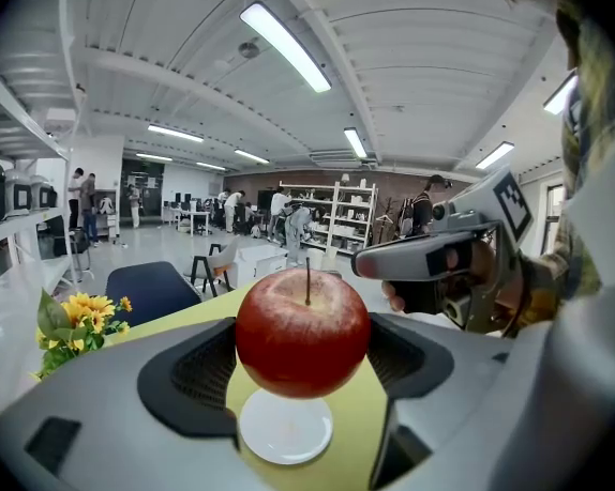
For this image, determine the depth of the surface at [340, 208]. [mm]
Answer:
4422 mm, roughly.
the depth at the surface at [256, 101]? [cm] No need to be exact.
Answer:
Estimated at 210 cm.
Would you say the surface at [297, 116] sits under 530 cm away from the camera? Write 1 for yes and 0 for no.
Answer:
1
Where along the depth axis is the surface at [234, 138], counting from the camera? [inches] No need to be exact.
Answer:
Close to 142 in.
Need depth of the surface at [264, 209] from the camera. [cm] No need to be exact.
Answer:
That's 535 cm.
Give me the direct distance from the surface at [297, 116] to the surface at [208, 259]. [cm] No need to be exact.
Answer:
Somewhere around 297 cm.
